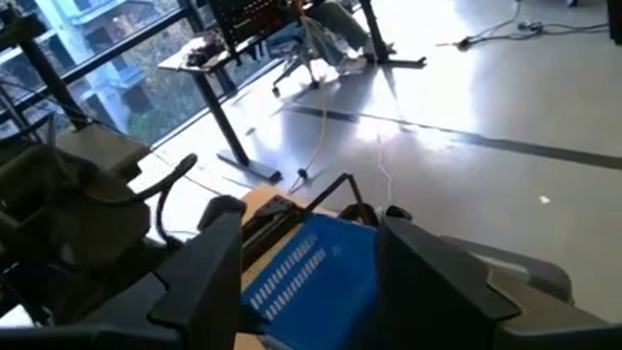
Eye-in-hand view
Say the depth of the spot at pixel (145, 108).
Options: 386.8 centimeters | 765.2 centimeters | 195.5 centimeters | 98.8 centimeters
386.8 centimeters
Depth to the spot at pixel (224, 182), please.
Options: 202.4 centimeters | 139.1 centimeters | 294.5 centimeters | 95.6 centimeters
294.5 centimeters
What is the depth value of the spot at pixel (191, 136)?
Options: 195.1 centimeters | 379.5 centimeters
379.5 centimeters
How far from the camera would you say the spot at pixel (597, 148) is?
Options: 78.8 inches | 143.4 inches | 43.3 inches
78.8 inches
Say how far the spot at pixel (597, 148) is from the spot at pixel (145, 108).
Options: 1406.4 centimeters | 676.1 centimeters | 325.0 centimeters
325.0 centimeters
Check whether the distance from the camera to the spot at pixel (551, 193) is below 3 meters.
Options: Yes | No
Yes
